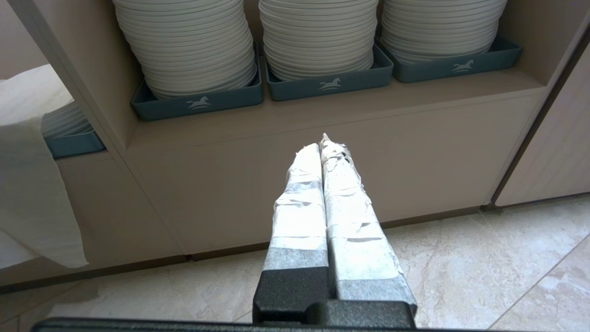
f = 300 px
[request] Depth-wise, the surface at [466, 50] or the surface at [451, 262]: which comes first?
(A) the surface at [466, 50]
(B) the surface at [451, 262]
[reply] (A) the surface at [466, 50]
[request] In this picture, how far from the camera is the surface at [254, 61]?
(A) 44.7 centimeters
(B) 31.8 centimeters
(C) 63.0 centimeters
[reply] (C) 63.0 centimeters
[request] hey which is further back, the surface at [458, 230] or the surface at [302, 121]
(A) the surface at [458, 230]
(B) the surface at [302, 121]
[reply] (A) the surface at [458, 230]
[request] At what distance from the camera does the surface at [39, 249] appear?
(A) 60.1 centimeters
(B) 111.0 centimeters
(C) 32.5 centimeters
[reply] (A) 60.1 centimeters
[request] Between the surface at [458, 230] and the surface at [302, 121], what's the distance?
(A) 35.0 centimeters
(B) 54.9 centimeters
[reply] (B) 54.9 centimeters
